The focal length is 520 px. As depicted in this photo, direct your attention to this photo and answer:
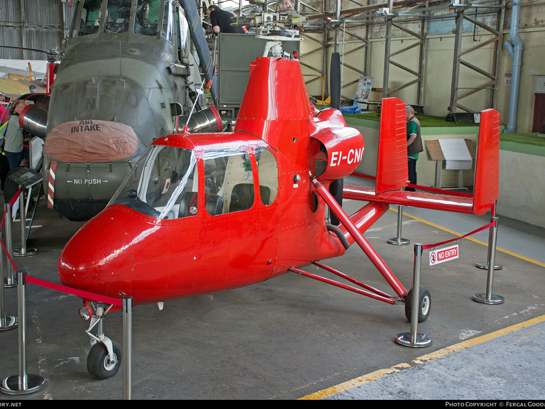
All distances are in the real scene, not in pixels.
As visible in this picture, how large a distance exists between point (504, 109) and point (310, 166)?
1159 cm

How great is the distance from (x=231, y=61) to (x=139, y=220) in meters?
6.47

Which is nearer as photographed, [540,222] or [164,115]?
[164,115]

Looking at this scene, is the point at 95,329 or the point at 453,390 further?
the point at 95,329

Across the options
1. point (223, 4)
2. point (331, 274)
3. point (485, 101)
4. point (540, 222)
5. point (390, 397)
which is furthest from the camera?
point (223, 4)

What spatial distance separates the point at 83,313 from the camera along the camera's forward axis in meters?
4.31

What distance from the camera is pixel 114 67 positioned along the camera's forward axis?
751 cm

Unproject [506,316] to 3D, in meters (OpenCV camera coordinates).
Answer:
(2.71, 1.29, 6.01)

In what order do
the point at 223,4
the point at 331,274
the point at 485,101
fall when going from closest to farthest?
1. the point at 331,274
2. the point at 485,101
3. the point at 223,4

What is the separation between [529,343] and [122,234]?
4180 mm

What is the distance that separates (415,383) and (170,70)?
19.4ft

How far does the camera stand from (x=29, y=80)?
1053 inches

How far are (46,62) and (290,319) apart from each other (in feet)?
105

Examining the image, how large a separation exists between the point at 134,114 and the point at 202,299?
111 inches

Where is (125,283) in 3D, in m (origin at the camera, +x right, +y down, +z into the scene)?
(-1.25, 0.67, 4.36)

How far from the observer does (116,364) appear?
4569 mm

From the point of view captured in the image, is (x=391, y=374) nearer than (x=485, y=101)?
Yes

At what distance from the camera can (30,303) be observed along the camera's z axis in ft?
20.0

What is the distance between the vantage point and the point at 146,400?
13.7 feet

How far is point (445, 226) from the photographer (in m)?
9.96

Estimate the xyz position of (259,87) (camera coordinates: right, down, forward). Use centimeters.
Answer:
(-14, -128, 562)

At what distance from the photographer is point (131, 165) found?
22.8ft

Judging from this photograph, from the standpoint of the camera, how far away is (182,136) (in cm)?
489
